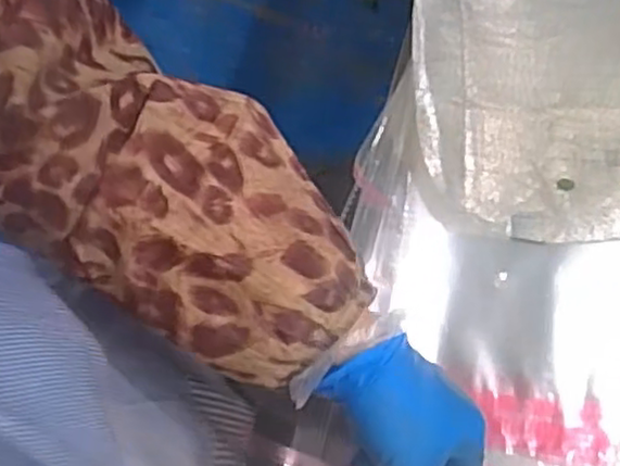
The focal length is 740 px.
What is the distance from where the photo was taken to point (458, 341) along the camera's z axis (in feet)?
1.516

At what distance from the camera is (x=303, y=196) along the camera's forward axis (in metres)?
0.344

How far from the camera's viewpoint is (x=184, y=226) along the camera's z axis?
33.2cm

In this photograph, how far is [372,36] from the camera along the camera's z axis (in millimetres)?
1556

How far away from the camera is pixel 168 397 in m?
0.410

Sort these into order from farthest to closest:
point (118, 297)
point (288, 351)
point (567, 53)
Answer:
point (567, 53) > point (118, 297) > point (288, 351)

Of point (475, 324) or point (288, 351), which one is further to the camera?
point (475, 324)

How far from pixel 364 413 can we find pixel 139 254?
12.0 cm

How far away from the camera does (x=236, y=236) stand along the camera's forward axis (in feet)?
1.086

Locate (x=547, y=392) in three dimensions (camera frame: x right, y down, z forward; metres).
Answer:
(0.147, 0.099, 0.440)

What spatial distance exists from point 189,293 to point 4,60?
0.114m

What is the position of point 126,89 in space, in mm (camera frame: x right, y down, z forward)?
(-75, -59, 332)

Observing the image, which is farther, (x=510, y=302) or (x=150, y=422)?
(x=510, y=302)

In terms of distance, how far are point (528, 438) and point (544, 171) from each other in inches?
7.17

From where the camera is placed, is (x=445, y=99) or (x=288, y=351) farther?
(x=445, y=99)

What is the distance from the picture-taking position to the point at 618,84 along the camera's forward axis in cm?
50.8

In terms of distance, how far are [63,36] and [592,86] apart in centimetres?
35.2

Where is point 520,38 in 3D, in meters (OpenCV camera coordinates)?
(0.154, -0.142, 0.532)

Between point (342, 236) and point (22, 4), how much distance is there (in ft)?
0.527

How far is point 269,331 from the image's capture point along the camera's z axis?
0.329 metres

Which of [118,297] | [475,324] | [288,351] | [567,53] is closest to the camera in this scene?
[288,351]

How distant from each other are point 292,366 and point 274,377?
1.2cm

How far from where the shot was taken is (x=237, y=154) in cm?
33.8
